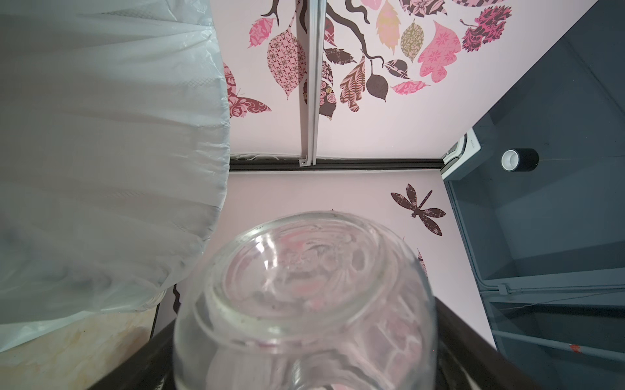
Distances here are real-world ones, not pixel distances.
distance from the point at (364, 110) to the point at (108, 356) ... 31.3 in
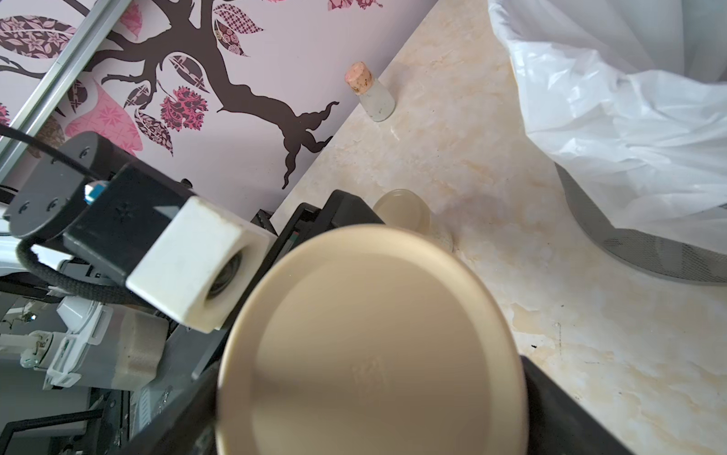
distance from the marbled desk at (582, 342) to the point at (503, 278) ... 4.0 in
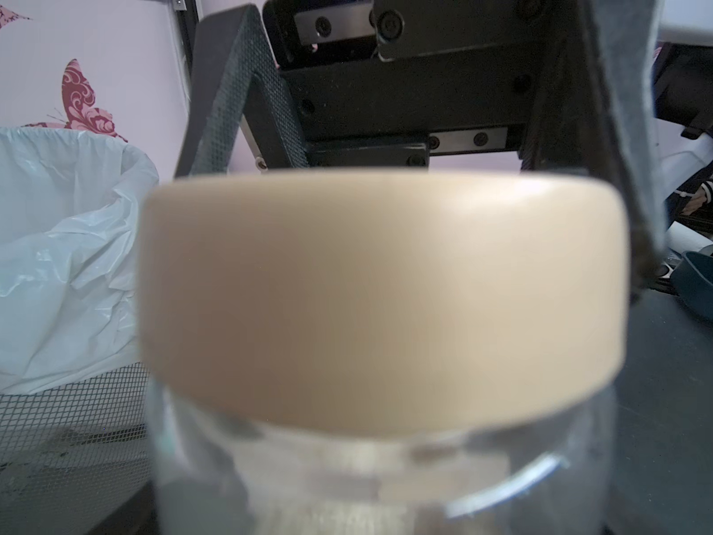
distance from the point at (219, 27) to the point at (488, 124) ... 3.5 in
